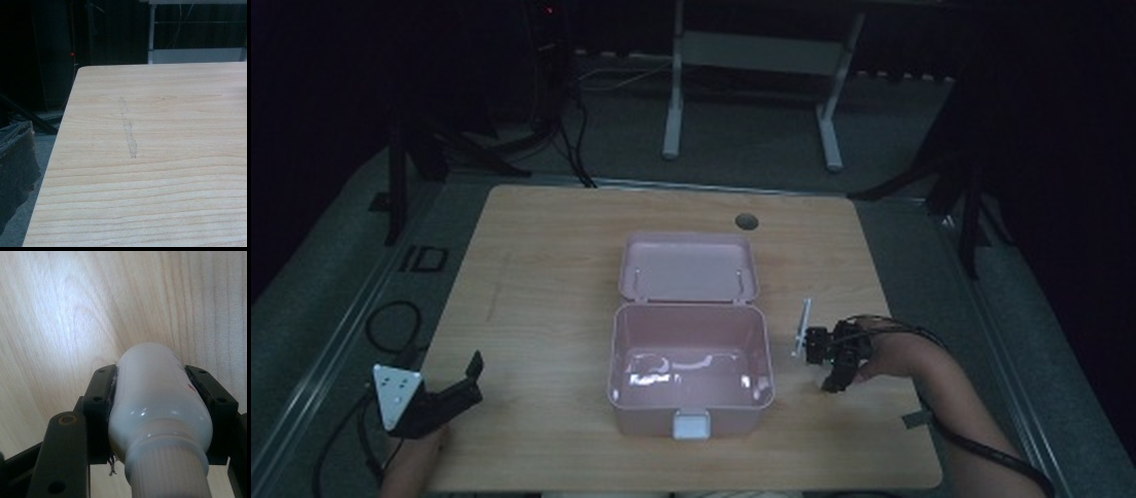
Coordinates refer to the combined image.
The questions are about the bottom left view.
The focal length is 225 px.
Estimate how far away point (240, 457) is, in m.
0.069
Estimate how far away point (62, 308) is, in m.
0.118
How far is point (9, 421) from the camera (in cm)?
14.7
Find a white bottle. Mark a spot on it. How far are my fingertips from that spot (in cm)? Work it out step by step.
Where the fingertips would meet: pixel (145, 387), depth ≈ 11.2 cm
White bottle: pixel (158, 405), depth ≈ 6.8 cm
Ahead = object depth - fingertip depth = 6.8 - 11.2 = -4.4 cm
Right of the fingertips ≈ 0.1 cm
Down from the fingertips ≈ 0.3 cm
Straight-line distance = √(ahead² + right² + down²) = √((-4.4)² + 0.1² + 0.3²) = 4.4 cm
